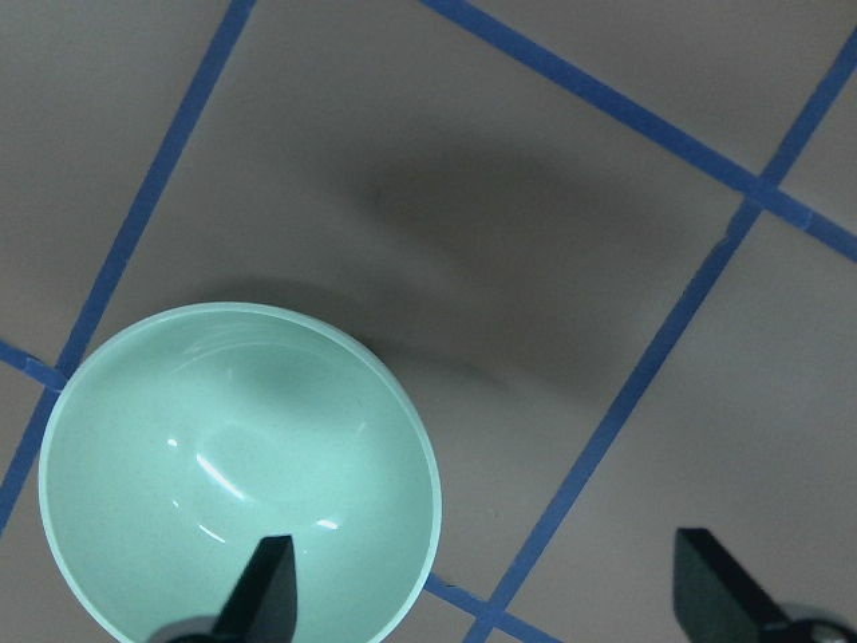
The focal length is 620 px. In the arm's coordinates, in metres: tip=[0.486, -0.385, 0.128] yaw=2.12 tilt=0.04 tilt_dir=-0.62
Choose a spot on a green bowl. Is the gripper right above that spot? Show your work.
Green bowl: at (221, 427)
Where the gripper would land: (471, 413)
Error right in the picture ~ -0.112 m
Error up in the picture ~ -0.002 m
Picture right, in the arm's axes = (cos(yaw), sin(yaw)) = (cos(2.12), sin(2.12)) = (-0.522, 0.853)
Picture up, in the arm's axes = (-sin(yaw), cos(yaw)) = (-0.853, -0.522)
Move = error right * picture right + error up * picture up = -0.112 * (-0.522, 0.853) + (-0.002) * (-0.853, -0.522) = (0.060, -0.094) m
Goal = tip + move = (0.486, -0.385) + (0.060, -0.094) = (0.546, -0.479) m
Distance to move = sqrt(0.060**2 + (-0.094)**2) = 0.112 m
Lined up (within 0.02 m)? 0.112 >= 0.02, so no
